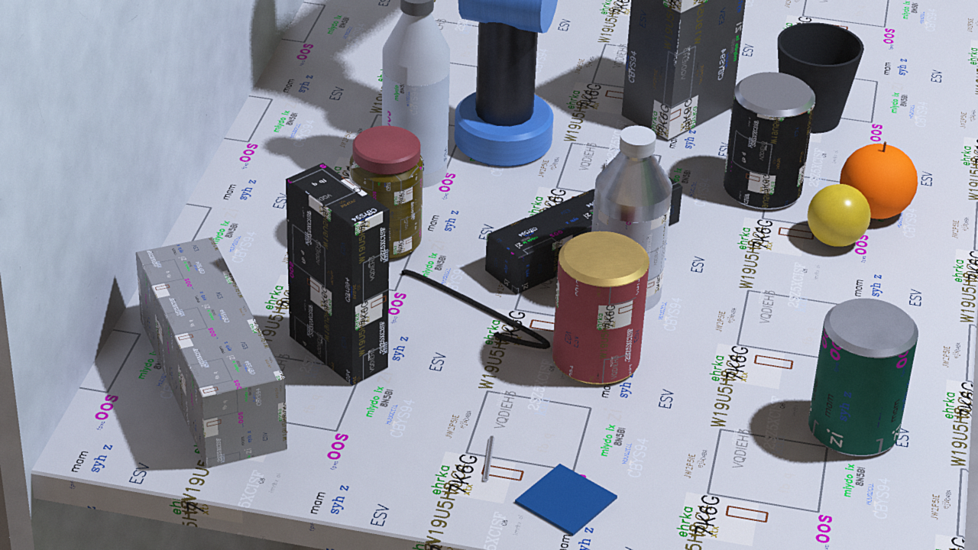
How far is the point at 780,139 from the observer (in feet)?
6.48

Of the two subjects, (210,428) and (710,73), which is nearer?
(210,428)

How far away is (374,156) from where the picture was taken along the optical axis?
6.175 ft

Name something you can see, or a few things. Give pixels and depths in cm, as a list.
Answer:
- ball [838,215]: 194.6 cm
- can [600,307]: 175.9 cm

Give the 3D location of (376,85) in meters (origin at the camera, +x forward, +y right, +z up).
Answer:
(2.180, -0.113, 0.190)

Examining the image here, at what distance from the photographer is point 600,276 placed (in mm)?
1749

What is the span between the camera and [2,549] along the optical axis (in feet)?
8.67

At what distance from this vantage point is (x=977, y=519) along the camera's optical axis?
9.009 feet

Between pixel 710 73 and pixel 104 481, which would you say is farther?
pixel 710 73

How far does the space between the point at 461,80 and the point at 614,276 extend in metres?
0.50

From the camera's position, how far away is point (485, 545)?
1.65m

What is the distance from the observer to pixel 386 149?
1892 mm

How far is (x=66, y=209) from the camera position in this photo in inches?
66.60

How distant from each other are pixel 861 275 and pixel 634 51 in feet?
1.07

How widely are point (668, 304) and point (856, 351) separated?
10.00 inches

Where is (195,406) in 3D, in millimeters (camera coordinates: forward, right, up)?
(1704, -230, -103)

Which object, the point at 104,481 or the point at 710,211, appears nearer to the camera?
the point at 104,481

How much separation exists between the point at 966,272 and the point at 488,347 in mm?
449
